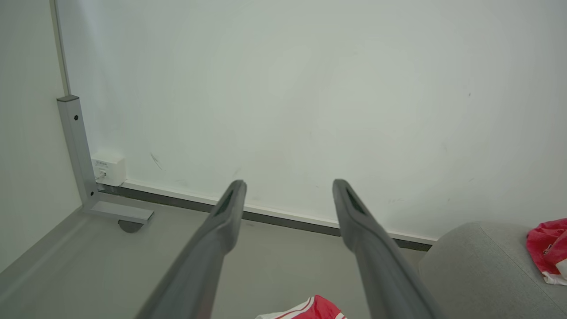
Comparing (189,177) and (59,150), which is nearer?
(59,150)

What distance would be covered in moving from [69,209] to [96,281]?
196 millimetres

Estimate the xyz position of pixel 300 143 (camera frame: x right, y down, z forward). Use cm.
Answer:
(4.8, -8.0, 65.3)

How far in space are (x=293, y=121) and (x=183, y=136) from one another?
33.1cm

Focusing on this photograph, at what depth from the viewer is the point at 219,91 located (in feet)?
1.908

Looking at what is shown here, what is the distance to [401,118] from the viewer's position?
61.5 centimetres

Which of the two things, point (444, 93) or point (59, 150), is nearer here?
point (59, 150)

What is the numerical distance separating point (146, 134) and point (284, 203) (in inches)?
19.25

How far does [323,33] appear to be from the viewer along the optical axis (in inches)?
20.35

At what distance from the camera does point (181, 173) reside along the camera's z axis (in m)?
0.700

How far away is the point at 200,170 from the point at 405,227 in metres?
0.774

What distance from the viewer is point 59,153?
1.529 feet

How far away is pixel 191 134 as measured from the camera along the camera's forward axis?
25.13 inches

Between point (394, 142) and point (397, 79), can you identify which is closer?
point (397, 79)

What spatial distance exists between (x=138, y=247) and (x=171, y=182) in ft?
0.709

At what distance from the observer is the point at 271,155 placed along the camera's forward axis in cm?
67.2

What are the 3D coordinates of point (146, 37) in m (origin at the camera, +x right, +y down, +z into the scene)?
(-0.347, -0.332, 0.519)

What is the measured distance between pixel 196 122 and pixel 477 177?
0.925m

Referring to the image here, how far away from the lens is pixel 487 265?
449mm

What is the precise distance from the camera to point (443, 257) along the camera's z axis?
0.554 metres

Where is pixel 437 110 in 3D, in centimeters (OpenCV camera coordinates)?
(43.5, -17.1, 60.3)
